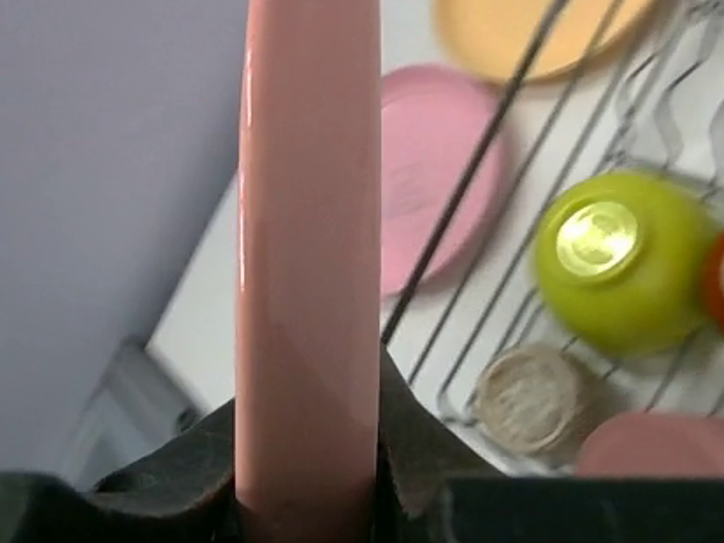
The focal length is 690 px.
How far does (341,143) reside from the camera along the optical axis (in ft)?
0.256

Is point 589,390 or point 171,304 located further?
point 171,304

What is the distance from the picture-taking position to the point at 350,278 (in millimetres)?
78

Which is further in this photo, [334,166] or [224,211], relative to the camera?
[224,211]

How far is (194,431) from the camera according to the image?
3.72 inches

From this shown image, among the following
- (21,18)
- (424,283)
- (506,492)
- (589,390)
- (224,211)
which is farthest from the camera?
(224,211)

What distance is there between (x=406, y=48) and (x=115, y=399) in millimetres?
478

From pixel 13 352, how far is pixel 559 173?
1.825 ft

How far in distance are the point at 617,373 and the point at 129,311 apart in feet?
1.757

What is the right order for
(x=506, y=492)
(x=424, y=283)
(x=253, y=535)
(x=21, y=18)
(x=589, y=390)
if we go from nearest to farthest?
(x=506, y=492) < (x=253, y=535) < (x=589, y=390) < (x=424, y=283) < (x=21, y=18)

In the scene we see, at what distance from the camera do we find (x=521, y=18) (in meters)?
0.548

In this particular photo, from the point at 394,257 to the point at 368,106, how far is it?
478mm

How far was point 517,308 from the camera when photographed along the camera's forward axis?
48.6 centimetres

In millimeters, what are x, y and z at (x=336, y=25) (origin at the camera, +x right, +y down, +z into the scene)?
(-3, -28, 79)

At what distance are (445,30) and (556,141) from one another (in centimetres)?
14.6

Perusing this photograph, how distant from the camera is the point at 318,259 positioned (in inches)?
3.01

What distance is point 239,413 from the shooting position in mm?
78

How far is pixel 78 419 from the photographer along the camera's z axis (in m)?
0.777

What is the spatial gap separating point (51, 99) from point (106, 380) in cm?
31.6

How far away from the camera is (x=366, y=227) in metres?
0.079

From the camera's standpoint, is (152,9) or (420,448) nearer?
(420,448)

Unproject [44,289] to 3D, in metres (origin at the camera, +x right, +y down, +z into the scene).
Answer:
(-0.318, 0.018, 0.691)

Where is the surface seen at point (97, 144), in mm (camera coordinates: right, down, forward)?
(-256, -123, 668)
